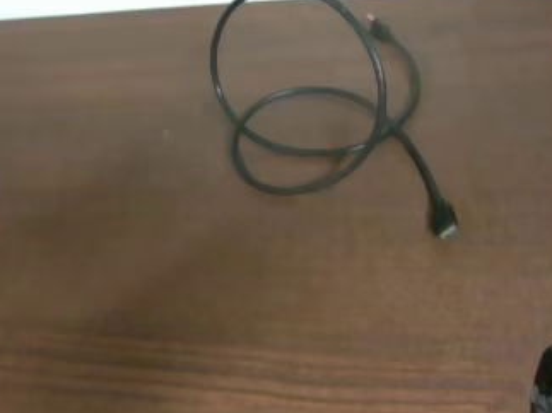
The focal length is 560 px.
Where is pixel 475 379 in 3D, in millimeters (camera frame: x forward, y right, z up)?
(331, 117, -101)

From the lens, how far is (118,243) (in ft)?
1.383

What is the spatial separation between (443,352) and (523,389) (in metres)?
0.047

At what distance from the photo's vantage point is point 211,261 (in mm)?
402

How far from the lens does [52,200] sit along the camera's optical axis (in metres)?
0.457

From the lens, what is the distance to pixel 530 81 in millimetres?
472

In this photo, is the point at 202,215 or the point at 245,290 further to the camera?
the point at 202,215

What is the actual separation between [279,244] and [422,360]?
0.125 meters

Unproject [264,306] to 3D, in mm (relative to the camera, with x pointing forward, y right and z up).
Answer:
(375, -8, -66)

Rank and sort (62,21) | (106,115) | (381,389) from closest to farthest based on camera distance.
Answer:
(381,389) → (106,115) → (62,21)

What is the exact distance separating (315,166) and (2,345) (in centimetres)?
26.1

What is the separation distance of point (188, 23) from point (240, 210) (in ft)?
0.867

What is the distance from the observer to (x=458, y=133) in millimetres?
446

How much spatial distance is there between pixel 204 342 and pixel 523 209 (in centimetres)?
24.1

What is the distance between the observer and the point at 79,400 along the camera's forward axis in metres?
0.352

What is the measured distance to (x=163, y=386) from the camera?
0.351 meters

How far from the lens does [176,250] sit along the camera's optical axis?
1.351 ft

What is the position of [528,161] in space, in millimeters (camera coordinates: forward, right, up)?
(422, 192, 35)

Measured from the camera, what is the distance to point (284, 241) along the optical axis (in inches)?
15.93

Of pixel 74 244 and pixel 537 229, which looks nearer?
pixel 537 229

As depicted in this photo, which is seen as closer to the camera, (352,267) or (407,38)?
(352,267)

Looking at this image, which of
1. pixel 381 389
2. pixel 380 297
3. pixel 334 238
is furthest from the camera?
pixel 334 238

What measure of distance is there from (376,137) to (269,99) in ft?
0.364
